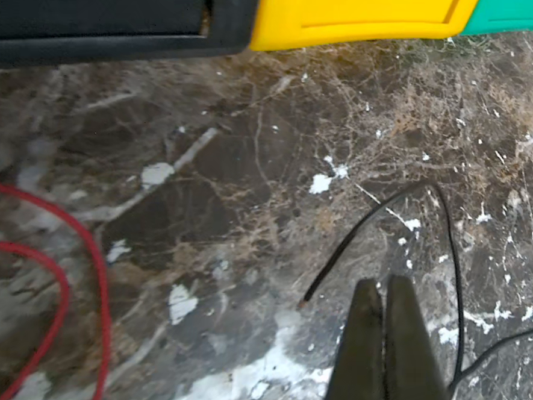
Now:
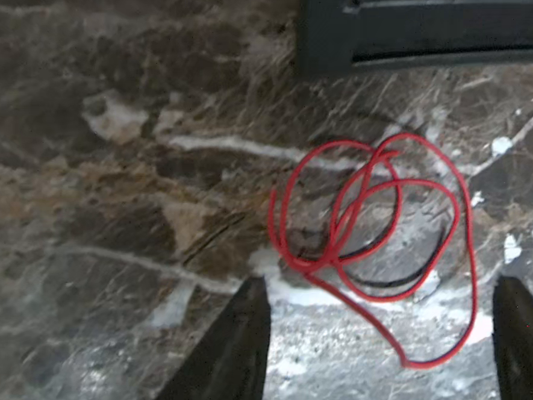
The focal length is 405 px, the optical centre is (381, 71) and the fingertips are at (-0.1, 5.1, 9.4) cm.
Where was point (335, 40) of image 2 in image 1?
out of view
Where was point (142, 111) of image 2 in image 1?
out of view
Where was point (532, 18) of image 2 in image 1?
out of view
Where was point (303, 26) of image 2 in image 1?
out of view
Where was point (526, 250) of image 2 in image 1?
[205, 299]
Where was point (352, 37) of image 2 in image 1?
out of view
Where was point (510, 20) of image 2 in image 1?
out of view
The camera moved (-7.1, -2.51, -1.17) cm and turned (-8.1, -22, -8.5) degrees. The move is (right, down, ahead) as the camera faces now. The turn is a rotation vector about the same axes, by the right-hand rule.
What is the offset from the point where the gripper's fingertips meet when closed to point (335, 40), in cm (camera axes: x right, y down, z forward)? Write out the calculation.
In image 1: out of view, so can't triangulate
Depth by eye: about 10.7 cm
Right of the camera = (x - centre x) * depth / focal length = (335 - 381) * 10.7 / 405 = -1.2 cm
Down from the camera = (y - centre y) * depth / focal length = (40 - 71) * 10.7 / 405 = -0.8 cm
From the fingertips = (right, down, depth) - fingertips = (-1.2, -0.8, 10.7) - (-0.1, 5.1, 9.4) = (-1.1, -5.9, 1.3) cm
Between the fingers? no
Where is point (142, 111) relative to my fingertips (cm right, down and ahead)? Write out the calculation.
In image 1: out of view, so can't triangulate
Depth by eye: about 12.5 cm
Right of the camera = (x - centre x) * depth / focal length = (142 - 381) * 12.5 / 405 = -7.4 cm
Down from the camera = (y - centre y) * depth / focal length = (111 - 71) * 12.5 / 405 = 1.2 cm
From the fingertips = (right, down, depth) - fingertips = (-7.4, 1.2, 12.5) - (-0.1, 5.1, 9.4) = (-7.3, -3.9, 3.1) cm
Between the fingers? no
